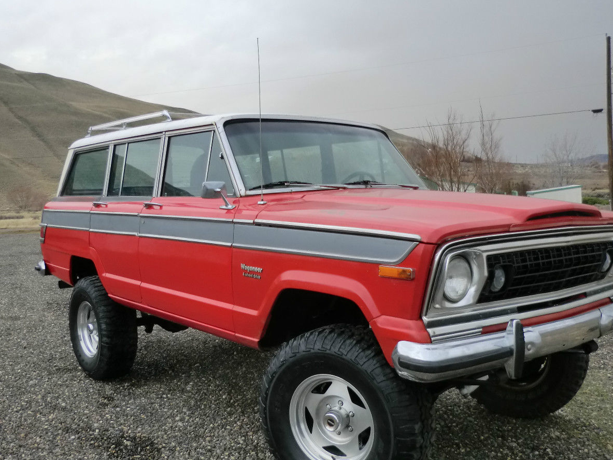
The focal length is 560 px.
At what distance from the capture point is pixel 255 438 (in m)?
3.54

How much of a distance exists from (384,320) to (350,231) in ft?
1.47

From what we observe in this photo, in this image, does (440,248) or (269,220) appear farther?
(269,220)

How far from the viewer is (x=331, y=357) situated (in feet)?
8.51

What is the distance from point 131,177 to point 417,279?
282cm

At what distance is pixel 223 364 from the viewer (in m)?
5.04

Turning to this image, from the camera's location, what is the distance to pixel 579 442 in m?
3.37

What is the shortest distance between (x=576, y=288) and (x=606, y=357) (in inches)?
108

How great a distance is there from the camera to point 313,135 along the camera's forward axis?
388 centimetres

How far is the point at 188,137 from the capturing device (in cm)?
384

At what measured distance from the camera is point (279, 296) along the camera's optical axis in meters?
2.98

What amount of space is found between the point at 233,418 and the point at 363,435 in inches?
53.2

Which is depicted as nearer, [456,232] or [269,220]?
[456,232]

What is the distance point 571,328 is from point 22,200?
63.6m

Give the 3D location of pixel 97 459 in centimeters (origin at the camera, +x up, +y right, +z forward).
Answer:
(-138, -126, 331)

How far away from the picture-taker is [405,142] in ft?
113

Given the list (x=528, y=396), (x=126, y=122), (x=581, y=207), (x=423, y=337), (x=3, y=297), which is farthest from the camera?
(x=3, y=297)

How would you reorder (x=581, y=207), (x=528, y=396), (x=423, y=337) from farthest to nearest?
(x=528, y=396) → (x=581, y=207) → (x=423, y=337)

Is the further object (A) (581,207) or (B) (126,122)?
(B) (126,122)

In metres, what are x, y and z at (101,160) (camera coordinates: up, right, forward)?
(0.59, -1.74, 4.81)

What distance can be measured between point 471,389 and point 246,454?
1.45 meters

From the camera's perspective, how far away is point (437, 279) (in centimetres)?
231

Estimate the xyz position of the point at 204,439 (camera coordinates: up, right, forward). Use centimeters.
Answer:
(-135, -66, 356)
